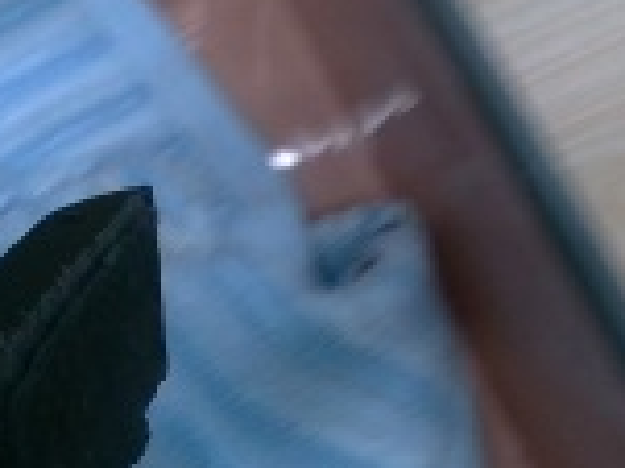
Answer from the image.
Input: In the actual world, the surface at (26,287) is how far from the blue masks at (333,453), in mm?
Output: ~145 mm
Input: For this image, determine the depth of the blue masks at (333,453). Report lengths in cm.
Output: ~21.2 cm
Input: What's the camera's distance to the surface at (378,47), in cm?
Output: ~20.2 cm
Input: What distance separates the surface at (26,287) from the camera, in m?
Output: ~0.078 m
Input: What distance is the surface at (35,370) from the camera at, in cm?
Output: ~7.2 cm
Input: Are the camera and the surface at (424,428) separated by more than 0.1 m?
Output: yes
